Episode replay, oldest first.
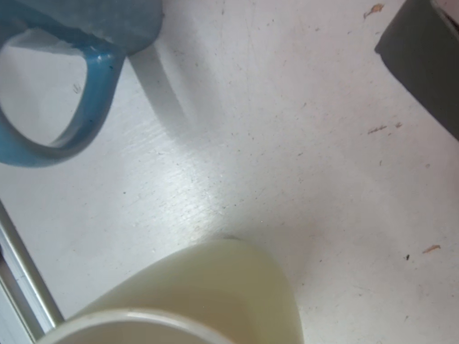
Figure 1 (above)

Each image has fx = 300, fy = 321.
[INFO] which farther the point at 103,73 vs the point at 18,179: point at 18,179
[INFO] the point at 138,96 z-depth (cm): 18.1
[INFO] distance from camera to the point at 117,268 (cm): 19.2
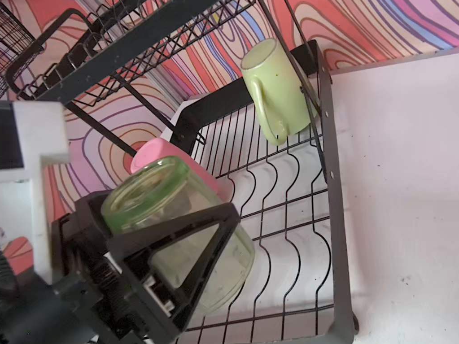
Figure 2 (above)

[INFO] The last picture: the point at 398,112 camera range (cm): 36.9
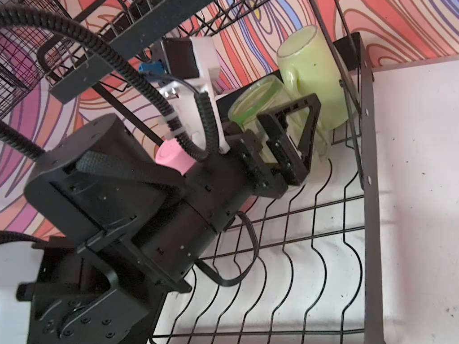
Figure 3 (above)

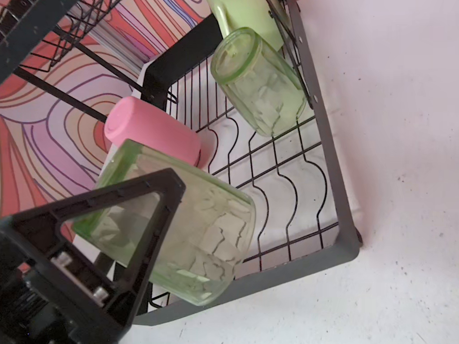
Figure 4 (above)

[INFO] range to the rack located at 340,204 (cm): 23.6
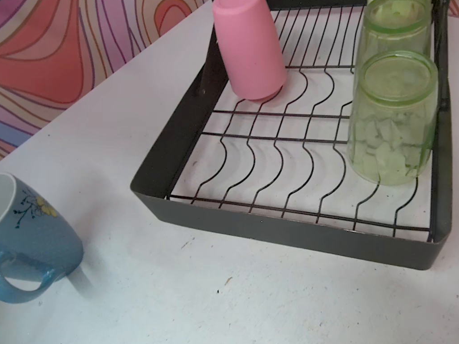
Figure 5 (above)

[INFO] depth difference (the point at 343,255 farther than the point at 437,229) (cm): 5.7
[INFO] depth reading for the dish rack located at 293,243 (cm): 26.6
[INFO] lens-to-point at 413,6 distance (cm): 27.2
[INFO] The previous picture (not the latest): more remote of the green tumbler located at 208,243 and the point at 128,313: green tumbler located at 208,243
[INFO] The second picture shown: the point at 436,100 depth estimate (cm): 34.2
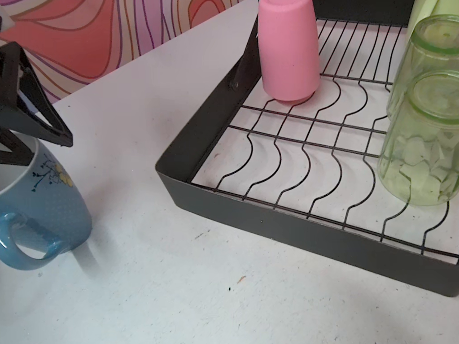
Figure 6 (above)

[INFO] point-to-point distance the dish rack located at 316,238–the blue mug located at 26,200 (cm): 24.7
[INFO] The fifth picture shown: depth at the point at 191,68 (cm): 55.3
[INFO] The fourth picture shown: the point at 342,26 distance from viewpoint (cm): 40.3
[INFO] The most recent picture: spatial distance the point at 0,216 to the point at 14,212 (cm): 0.9
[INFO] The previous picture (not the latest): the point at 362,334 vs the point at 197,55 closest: point at 362,334
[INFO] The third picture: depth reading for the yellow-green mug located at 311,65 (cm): 35.2
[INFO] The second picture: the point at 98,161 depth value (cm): 77.0
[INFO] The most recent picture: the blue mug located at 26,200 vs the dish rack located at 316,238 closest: dish rack
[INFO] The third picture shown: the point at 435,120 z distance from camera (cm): 32.0
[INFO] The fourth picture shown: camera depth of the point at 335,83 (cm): 37.0
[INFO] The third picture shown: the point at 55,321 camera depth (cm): 22.6
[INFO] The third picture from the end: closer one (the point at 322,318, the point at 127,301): point at 127,301
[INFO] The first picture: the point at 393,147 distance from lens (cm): 14.9
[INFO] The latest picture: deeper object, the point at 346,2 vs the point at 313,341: point at 346,2
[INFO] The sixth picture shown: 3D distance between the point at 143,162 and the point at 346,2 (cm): 39.2
